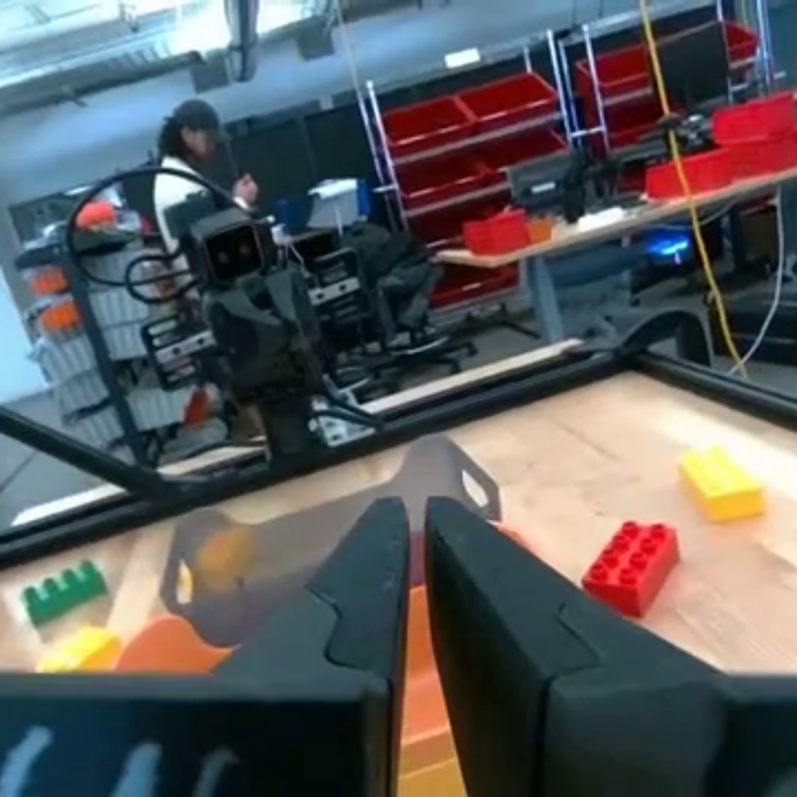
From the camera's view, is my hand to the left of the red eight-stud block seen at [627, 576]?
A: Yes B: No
A
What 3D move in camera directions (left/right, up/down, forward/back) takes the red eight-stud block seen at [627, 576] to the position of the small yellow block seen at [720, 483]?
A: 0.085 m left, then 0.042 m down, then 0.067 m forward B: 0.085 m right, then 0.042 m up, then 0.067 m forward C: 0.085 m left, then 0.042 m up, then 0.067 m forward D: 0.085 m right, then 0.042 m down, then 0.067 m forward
B
